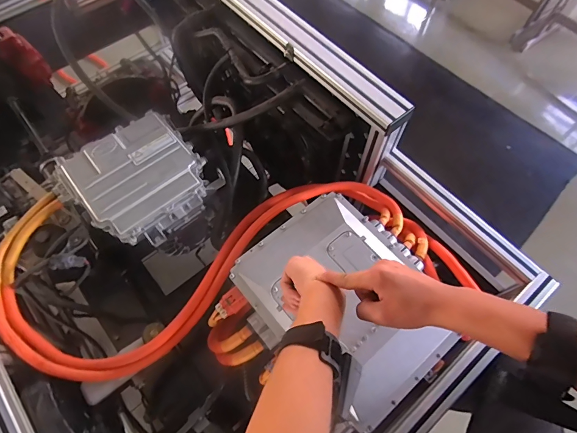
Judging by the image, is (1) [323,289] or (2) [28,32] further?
(2) [28,32]

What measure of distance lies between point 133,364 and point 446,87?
6.129ft

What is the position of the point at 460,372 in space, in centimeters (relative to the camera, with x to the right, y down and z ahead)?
(30.9, 28.0, 64.7)

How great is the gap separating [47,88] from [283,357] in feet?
4.865

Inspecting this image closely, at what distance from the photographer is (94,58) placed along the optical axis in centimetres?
184.1

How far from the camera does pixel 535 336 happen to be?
1.086 ft

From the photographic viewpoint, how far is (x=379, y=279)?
0.404 metres

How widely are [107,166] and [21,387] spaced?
50.0 centimetres

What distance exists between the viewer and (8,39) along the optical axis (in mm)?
1202

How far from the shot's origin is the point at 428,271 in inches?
29.90

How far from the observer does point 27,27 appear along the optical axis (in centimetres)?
208.5

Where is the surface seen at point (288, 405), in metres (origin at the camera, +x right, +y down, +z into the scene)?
(0.000, 0.161, 0.308)

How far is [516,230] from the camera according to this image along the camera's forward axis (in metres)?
1.700

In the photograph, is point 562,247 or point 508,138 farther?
point 508,138

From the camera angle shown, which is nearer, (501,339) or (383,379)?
(501,339)

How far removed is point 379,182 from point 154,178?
589mm

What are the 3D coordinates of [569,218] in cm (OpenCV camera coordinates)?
(115.8, 0.6, 148.9)

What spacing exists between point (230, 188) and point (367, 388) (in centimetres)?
54.9

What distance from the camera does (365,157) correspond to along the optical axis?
2.917 ft

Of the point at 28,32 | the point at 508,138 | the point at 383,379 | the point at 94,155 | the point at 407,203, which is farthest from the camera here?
the point at 28,32

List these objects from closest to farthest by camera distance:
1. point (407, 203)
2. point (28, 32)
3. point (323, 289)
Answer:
point (323, 289) < point (407, 203) < point (28, 32)

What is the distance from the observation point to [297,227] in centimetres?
76.8

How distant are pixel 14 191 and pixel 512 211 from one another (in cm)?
191.1
